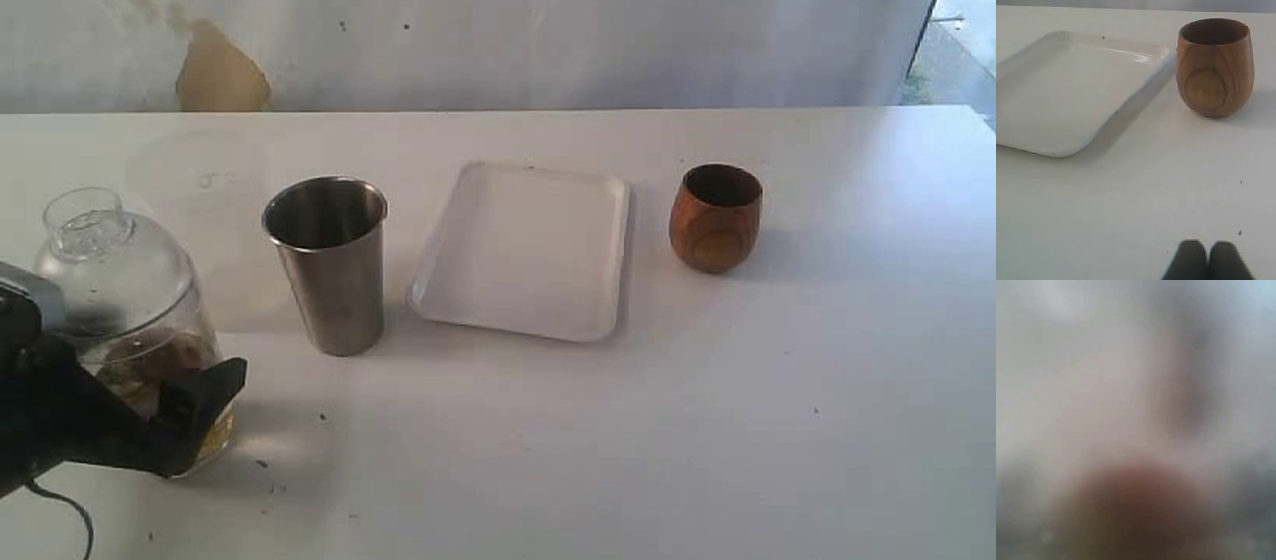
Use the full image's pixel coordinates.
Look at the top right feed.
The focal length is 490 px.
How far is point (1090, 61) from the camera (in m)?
0.603
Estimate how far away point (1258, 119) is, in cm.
47.7
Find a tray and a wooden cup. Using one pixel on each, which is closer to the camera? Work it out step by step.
Tray: at (1043, 92), depth ~ 54.1 cm
Wooden cup: at (1214, 67), depth ~ 44.3 cm
Comparison: 44.3 < 54.1
Closer to the camera: wooden cup
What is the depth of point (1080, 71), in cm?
58.0
